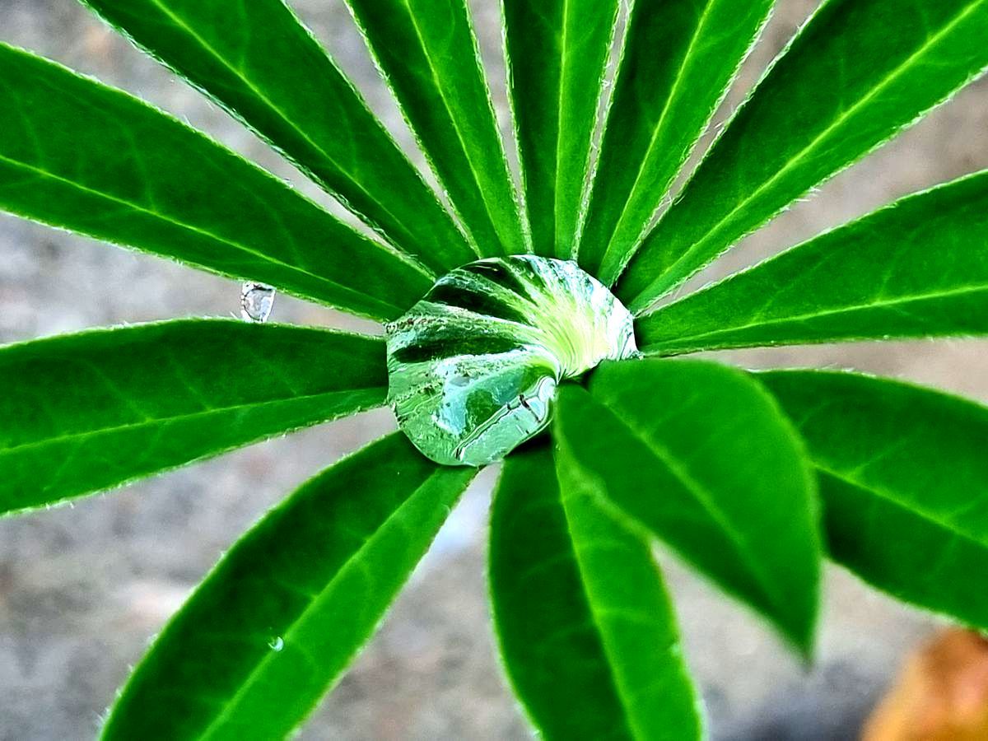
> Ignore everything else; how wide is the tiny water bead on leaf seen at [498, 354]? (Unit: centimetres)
roughly 0.9 cm
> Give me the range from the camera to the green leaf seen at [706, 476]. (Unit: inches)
roughly 1.9 in
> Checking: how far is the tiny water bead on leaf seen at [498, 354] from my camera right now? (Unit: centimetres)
roughly 6.9 cm
